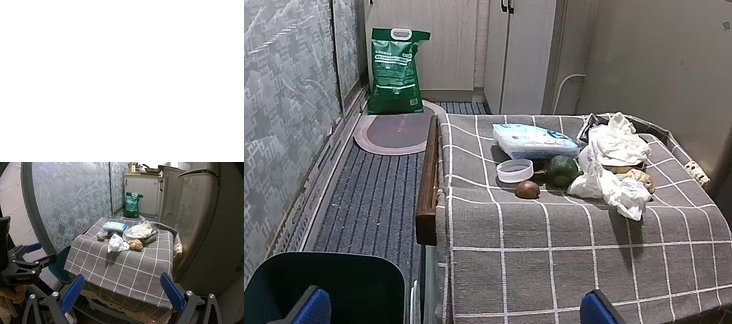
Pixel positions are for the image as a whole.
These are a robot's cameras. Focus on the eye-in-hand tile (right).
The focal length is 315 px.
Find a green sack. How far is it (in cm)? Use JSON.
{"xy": [397, 68], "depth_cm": 132.9}
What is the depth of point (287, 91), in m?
0.638
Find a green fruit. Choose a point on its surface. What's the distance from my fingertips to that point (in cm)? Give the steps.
Where the fingertips would meet: pixel (451, 284), depth ≈ 13.1 cm
Green fruit: pixel (563, 169), depth ≈ 25.2 cm
Ahead = object depth - fingertip depth = 25.2 - 13.1 = 12.1 cm
Right of the fingertips ≈ 9.3 cm
Down from the fingertips ≈ -6.2 cm
Straight-line distance = sqrt(ahead^2 + right^2 + down^2) = sqrt(12.1^2 + 9.3^2 + (-6.2)^2) = 16.5 cm
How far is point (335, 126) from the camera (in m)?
1.035
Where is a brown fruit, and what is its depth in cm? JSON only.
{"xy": [528, 189], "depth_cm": 24.2}
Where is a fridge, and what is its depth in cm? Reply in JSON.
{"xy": [684, 33], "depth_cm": 27.6}
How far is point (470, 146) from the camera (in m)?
0.290
